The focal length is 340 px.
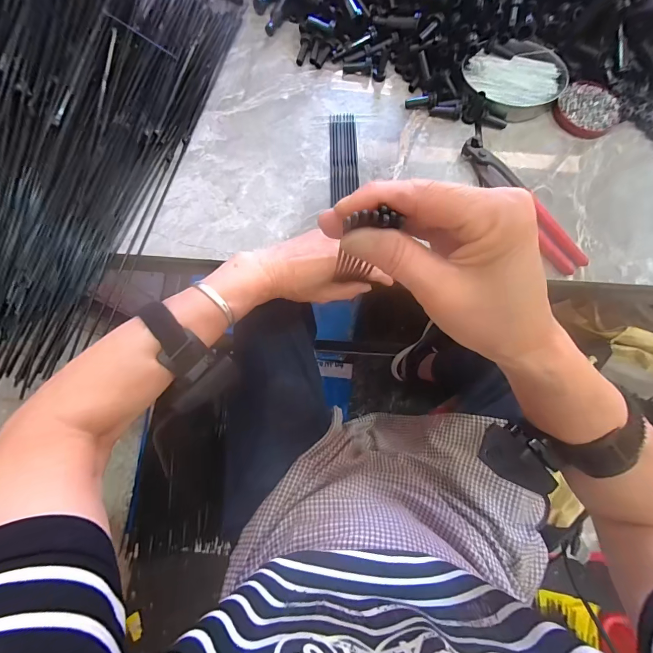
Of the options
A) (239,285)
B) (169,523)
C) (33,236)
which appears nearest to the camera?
(239,285)

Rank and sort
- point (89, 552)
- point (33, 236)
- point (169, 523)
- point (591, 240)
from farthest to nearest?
point (169, 523), point (591, 240), point (33, 236), point (89, 552)

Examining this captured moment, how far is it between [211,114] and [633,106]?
1.786 feet

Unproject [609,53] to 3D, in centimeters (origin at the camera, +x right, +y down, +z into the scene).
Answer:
(36.1, -34.9, 43.3)

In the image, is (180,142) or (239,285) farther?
(180,142)

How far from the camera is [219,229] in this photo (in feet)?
1.290

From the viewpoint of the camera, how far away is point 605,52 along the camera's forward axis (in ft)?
1.404

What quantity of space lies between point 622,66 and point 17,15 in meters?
0.723

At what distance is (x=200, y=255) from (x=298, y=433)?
0.272m

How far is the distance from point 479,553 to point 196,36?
0.744m

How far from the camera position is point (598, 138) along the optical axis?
0.440 m

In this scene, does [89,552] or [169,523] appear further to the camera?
[169,523]

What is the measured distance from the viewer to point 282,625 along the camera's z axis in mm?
234

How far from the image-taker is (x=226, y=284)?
0.315 meters

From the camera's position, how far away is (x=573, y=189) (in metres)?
0.426

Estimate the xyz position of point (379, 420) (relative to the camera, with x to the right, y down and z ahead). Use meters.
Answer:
(0.105, 0.188, 0.679)

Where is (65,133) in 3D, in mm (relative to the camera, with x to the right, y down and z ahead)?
(-284, -211, 370)

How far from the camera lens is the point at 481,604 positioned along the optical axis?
26.5cm

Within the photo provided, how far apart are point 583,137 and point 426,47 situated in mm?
236

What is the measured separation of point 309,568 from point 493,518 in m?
0.270

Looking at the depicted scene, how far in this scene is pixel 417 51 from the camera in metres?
0.435

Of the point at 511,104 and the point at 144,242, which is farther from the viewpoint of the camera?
the point at 511,104

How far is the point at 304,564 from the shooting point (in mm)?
303
